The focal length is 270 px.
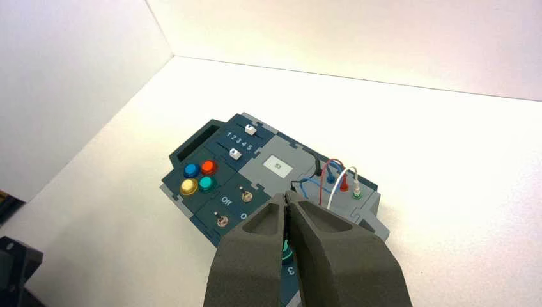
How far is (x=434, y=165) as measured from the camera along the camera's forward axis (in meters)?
0.48

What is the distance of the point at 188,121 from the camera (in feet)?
2.35

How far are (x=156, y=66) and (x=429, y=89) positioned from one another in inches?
31.44

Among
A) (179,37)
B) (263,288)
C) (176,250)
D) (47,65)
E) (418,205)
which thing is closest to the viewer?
(263,288)

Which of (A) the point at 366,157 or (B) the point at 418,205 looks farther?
(A) the point at 366,157

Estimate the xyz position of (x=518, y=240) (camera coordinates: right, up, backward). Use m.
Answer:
(0.356, -0.127, -0.387)

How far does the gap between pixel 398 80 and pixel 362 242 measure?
0.63 meters

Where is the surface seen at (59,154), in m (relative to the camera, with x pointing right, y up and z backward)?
(-0.550, -0.007, -0.705)

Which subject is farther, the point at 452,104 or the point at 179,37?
the point at 179,37

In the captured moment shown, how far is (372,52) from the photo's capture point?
1.951ft

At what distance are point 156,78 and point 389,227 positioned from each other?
2.616ft

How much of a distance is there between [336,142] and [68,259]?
592 mm

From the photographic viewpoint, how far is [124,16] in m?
0.76

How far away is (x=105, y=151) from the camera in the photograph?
0.72m

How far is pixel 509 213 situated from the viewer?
1.345ft

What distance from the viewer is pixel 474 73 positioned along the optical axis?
1.730ft

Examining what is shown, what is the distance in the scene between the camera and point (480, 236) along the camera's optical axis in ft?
1.31

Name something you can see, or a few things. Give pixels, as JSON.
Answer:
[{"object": "knob", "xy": [287, 251]}]
